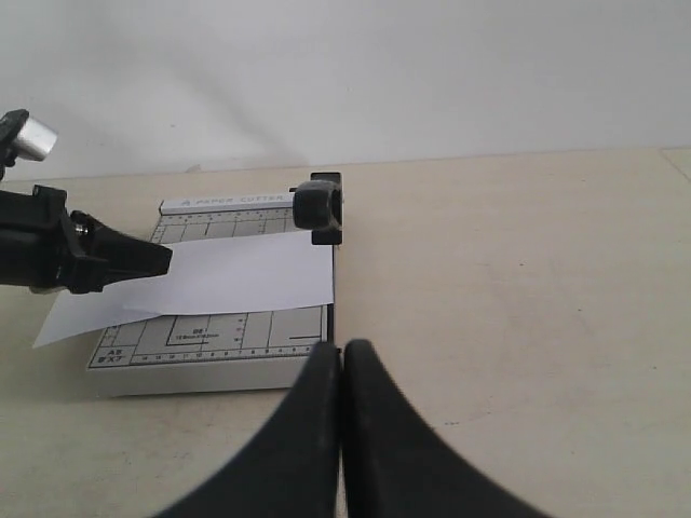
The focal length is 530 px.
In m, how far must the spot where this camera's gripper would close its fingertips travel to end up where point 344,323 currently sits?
0.35

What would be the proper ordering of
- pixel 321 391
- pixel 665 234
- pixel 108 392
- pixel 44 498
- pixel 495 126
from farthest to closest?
pixel 495 126 > pixel 665 234 > pixel 108 392 > pixel 44 498 > pixel 321 391

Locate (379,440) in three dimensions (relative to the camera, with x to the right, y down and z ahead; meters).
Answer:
(0.005, 0.030, 0.077)

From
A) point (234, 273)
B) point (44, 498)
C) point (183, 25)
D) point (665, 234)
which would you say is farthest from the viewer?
point (183, 25)

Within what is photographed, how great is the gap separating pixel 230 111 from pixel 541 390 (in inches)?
18.64

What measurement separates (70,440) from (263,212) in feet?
0.86

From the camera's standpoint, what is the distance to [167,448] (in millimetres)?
380

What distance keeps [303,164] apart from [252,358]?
36.5 cm

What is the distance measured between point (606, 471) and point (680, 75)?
486 millimetres

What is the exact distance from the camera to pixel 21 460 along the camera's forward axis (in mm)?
380

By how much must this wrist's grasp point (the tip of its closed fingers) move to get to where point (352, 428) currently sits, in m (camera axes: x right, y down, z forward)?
(0.002, 0.001, -0.029)

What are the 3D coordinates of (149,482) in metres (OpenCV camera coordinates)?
(-0.130, 0.165, 0.360)

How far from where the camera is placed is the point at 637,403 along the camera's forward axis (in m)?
0.38

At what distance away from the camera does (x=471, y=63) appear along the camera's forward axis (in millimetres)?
615

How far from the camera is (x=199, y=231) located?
531 millimetres

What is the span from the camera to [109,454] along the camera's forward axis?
14.93 inches

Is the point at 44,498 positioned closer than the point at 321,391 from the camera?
No

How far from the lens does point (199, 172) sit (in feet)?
2.35

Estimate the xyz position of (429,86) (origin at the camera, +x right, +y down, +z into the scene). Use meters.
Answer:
(0.101, -0.178, 0.634)

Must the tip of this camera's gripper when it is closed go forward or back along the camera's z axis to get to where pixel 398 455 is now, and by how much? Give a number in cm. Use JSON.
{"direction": "back", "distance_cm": 4.7}

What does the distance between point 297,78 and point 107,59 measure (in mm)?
220

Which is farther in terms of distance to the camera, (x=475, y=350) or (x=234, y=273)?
(x=234, y=273)

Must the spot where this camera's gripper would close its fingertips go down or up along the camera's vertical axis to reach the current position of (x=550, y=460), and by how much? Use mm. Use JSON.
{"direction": "down", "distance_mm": 115}

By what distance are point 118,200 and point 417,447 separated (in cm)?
66.8

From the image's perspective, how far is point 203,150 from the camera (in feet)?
2.28

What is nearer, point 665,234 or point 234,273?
point 234,273

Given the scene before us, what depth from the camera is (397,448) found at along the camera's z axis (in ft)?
0.25
